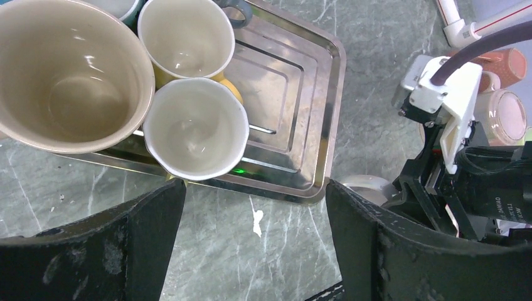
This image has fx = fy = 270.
Compared with the left side of the image, does the right side show less or more of the yellow-handled mug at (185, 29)?
A: more
B: less

B

Pushing the yellow-handled mug from its right side in the image, would it travel toward the middle or the edge of the photo?
A: the middle
B: the edge

B

